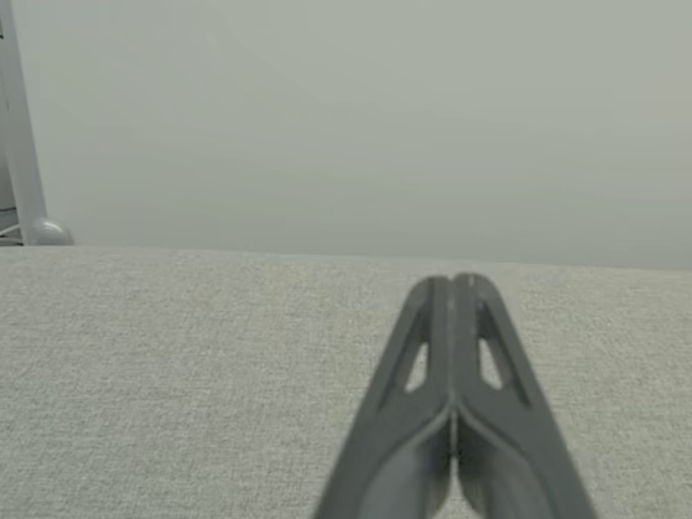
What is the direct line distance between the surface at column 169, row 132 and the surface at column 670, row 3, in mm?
396 millimeters.
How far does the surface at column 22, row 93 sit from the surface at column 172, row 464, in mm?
386 millimeters.
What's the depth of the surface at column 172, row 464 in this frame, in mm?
283 millimeters.
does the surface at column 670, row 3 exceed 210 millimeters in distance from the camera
Yes.
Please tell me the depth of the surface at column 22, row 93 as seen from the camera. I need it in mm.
561 millimeters.
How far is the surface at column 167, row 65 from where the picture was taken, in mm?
543 millimeters.
